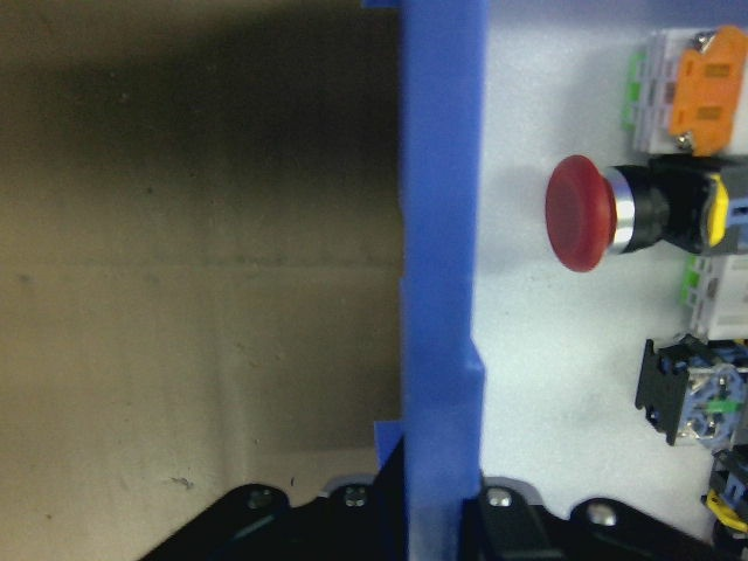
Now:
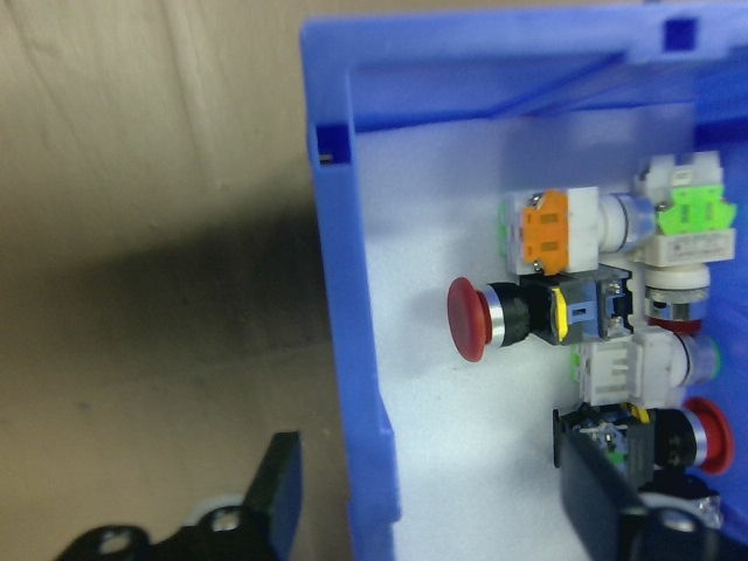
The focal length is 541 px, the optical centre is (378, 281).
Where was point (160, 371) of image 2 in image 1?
[111, 259]
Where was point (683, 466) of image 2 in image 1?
moved
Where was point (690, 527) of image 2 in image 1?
on the gripper
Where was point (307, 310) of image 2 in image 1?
[285, 227]
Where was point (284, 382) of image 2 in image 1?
[246, 299]
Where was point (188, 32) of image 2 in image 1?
out of view
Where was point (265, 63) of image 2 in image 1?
out of view
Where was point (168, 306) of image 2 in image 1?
[128, 191]
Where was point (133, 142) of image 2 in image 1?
out of view
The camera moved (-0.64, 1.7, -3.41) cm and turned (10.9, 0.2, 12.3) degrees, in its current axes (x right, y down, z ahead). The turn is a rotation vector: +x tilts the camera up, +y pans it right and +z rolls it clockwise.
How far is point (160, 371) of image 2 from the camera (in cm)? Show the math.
Same point in image 1: (111, 259)
Lens distortion: small
Without the rotation = (111, 259) rotated by (-10.9, -0.2, -12.3) degrees = (116, 421)
Disparity in y = 421 - 371 = 50 px
Pixels from centre = 421 - 281 = 140 px
Depth = (focal length * move down - pixels from centre * move ahead) / disparity = (541 * 1.7 - 140 * (-3.41)) / 50 = (919.7 - (-477.4)) / 50 = 1397.1 / 50 = 27.9 cm
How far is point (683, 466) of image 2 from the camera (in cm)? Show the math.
Same point in image 1: it moved, so can't triangulate
Depth: about 27.6 cm
